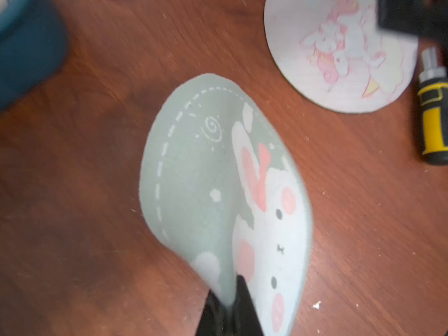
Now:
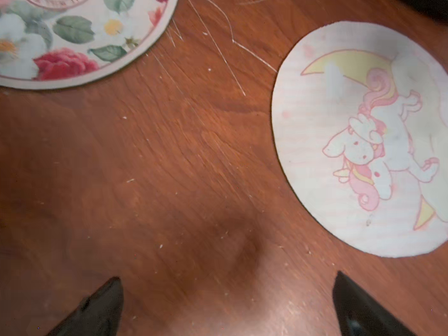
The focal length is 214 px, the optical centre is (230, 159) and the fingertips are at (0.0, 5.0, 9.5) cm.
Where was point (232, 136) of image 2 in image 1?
[236, 31]
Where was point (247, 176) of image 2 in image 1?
[246, 57]
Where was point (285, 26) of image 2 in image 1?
out of view
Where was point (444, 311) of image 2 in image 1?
[380, 149]
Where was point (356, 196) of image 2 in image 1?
[321, 73]
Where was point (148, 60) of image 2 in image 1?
out of view
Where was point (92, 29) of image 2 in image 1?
out of view
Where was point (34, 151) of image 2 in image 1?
[109, 34]
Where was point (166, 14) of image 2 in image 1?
out of view
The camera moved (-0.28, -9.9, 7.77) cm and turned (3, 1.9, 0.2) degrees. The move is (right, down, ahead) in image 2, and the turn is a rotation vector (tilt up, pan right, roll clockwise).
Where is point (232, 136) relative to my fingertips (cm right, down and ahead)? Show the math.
In image 1: (236, 31)
Lens distortion: small, but non-square pixels can throw off triangulation
Estimated depth ≈ 15.5 cm
Right of the camera = (x − centre x) × depth / focal length = (232 − 230) × 15.5 / 214 = 0.1 cm
Down from the camera = (y − centre y) × depth / focal length = (136 − 159) × 15.5 / 214 = -1.7 cm
Offset = (right, down, depth) − fingertips = (0.1, -1.7, 15.5) − (0.0, 5.0, 9.5) = (0.1, -6.7, 6.0) cm
Between the fingers? no
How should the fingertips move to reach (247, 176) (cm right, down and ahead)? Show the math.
In image 1: (246, 57)
Lens distortion: small, but non-square pixels can throw off triangulation
Estimated depth ≈ 15.0 cm
Right of the camera = (x − centre x) × depth / focal length = (247 − 230) × 15.0 / 214 = 1.2 cm
Down from the camera = (y − centre y) × depth / focal length = (176 − 159) × 15.0 / 214 = 1.2 cm
Offset = (right, down, depth) − fingertips = (1.2, 1.2, 15.0) − (0.0, 5.0, 9.5) = (1.2, -3.8, 5.5) cm
Between the fingers? no
